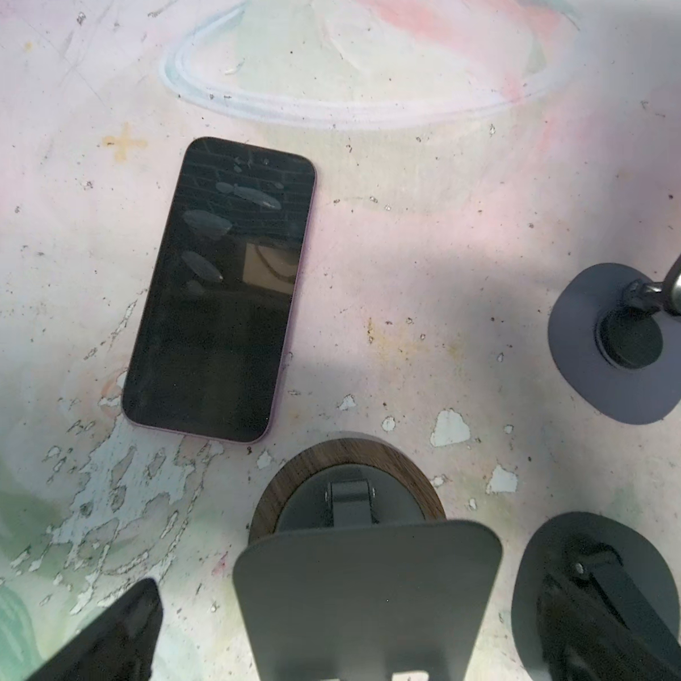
Prompt: What does the dark phone @ x=200, y=386 measure across?
Response: 7.1 cm

Prompt: How far is the dark phone @ x=200, y=386 from where the picture was taken?
Response: 18.6 cm

Prompt: wondering how long the dark phone @ x=200, y=386 is
Response: 14.7 cm

